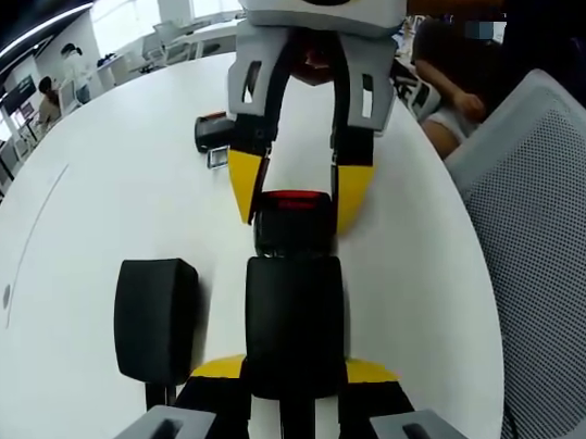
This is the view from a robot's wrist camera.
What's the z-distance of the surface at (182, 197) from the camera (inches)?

7.4 inches

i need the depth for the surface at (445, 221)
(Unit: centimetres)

17.6 centimetres

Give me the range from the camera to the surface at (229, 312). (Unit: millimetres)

133 millimetres

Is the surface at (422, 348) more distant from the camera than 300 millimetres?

no

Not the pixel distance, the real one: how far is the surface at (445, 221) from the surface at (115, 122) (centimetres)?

51.7 centimetres

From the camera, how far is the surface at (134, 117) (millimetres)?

301 millimetres

